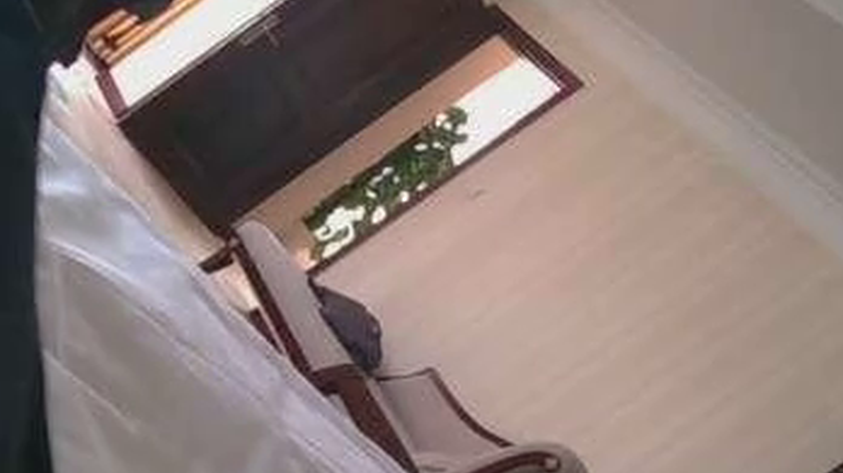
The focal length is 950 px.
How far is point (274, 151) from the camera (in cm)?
528.7
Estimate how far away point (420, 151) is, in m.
5.192
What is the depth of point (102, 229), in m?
0.710
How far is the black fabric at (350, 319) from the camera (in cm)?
421.0
